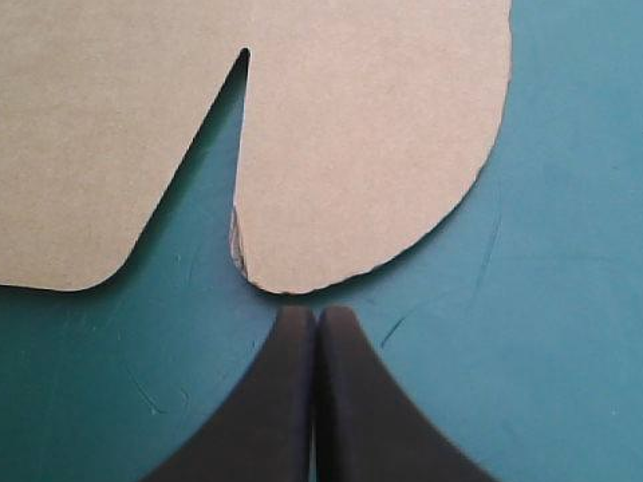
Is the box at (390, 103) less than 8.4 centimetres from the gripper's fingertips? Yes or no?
no
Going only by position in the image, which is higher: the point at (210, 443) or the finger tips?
the finger tips
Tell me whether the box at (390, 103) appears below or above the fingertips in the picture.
above
